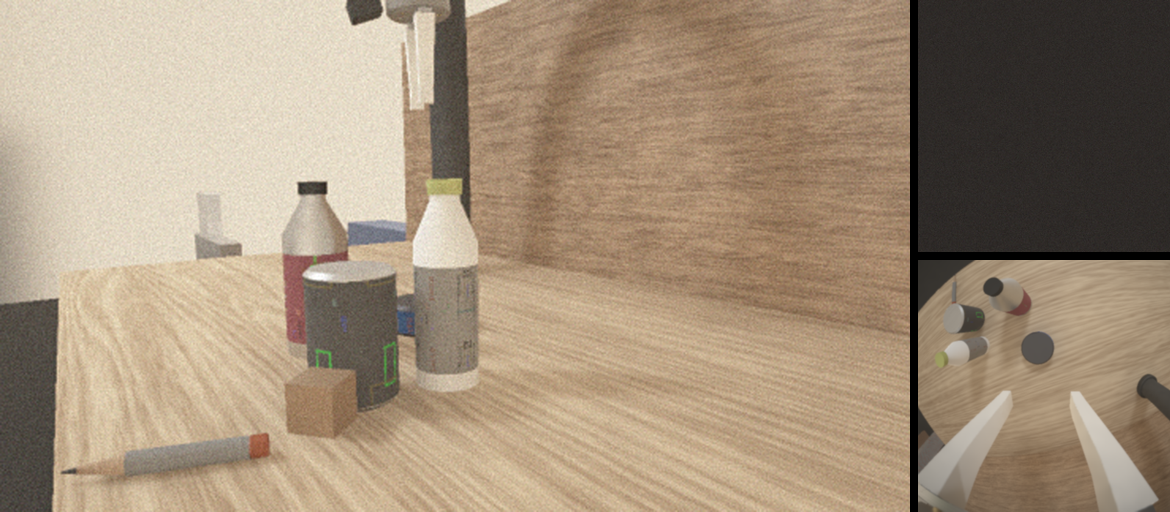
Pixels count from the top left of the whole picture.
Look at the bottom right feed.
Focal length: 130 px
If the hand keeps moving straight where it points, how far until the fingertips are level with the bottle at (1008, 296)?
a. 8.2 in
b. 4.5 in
b.
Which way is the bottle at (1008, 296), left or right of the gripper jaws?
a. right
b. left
b.
